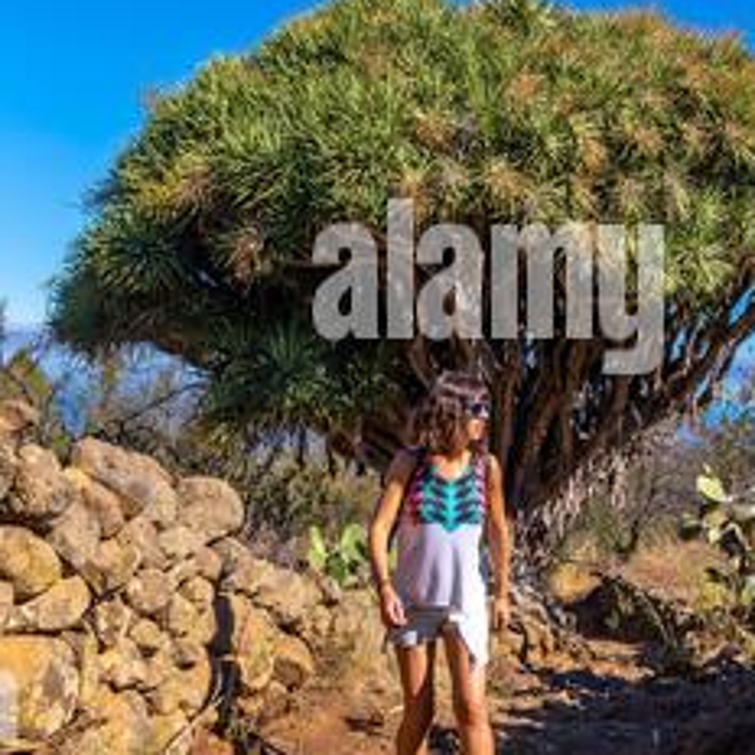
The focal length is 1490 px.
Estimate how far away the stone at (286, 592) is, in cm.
600.8
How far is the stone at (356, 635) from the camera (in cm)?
637.1
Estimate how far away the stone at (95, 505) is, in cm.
478.9
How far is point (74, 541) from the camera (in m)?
4.54
